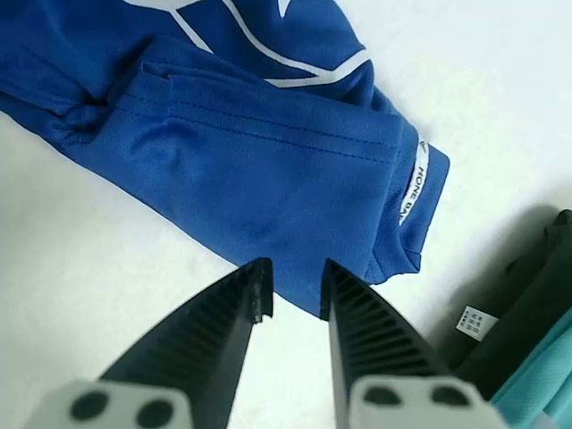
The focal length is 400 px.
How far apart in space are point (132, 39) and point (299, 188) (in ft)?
0.29

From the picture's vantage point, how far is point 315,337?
0.22 meters

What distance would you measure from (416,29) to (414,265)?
0.11m

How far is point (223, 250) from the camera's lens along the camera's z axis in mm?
172

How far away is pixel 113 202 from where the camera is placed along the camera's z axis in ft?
0.61

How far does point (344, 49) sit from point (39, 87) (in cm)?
11.7

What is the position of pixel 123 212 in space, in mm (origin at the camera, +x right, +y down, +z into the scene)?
(-79, -1, 186)

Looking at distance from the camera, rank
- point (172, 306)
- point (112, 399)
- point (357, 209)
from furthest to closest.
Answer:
point (172, 306) > point (357, 209) > point (112, 399)

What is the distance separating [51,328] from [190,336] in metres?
0.14

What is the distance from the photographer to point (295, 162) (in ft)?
0.51

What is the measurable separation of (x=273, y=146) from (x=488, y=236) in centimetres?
13.2

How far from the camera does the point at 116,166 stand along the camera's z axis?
0.522 feet

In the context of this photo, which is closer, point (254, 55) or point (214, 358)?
point (214, 358)

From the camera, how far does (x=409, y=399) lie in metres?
0.07

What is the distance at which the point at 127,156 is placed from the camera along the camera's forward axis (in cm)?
15.7

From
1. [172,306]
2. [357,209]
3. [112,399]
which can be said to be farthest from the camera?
[172,306]

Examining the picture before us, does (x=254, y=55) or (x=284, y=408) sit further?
(x=284, y=408)

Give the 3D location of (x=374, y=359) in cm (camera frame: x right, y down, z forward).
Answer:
(1.7, 3.1, 8.7)

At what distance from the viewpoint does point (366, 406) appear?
0.235ft

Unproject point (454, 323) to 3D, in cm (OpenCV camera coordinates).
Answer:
(8.9, 6.0, 22.6)

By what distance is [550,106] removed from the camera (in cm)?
20.3

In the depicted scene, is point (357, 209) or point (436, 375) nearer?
point (436, 375)

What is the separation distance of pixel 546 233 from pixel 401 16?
0.13m
